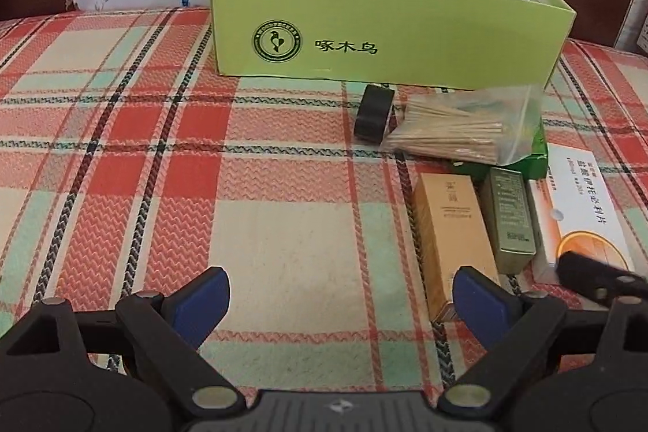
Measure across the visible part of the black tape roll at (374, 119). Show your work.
Real size ≈ 4.1 cm
Edge pixels: (370, 144), (384, 85)
Apparent size = √((384 − 370)² + (144 − 85)²) = 61 px
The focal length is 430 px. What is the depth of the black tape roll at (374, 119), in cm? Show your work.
Depth = focal length × real size ÷ apparent size = 430 × 4.1 ÷ 61 = 28.9 cm
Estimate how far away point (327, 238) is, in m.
0.228
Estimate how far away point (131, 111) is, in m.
0.281
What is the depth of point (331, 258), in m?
0.219
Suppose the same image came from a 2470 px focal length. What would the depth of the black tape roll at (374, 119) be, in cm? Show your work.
Depth = focal length × real size ÷ apparent size = 2470 × 4.1 ÷ 61 = 166.0 cm
